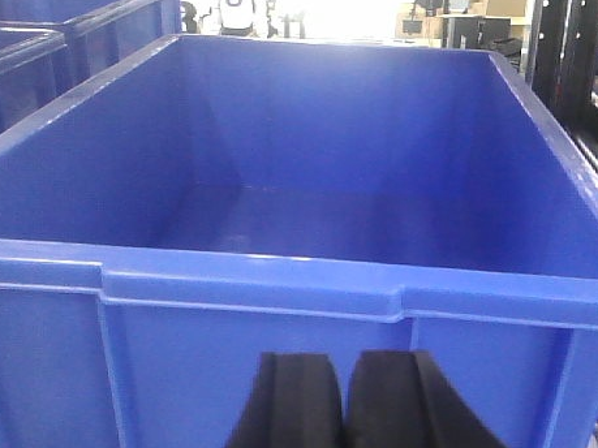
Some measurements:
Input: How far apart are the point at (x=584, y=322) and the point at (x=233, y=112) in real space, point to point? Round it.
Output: about 52 cm
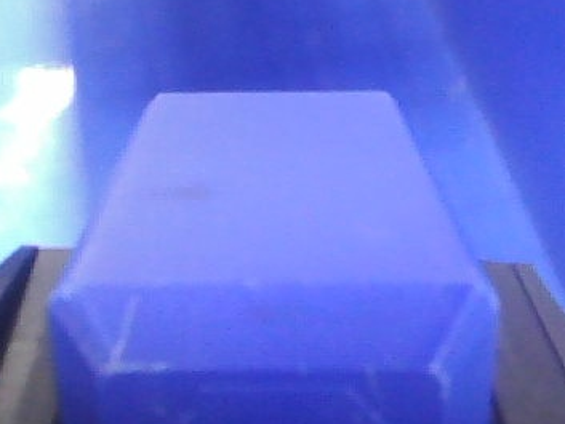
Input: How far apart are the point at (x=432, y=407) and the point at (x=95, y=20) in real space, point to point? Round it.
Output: about 37 cm
